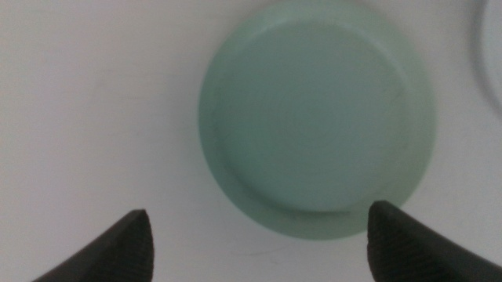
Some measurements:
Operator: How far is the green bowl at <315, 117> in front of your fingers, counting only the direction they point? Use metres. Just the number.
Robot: 0.166
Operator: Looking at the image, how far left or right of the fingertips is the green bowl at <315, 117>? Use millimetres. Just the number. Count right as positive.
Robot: +47
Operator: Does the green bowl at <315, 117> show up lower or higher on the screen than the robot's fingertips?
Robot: higher
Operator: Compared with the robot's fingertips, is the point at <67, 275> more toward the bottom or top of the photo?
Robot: bottom
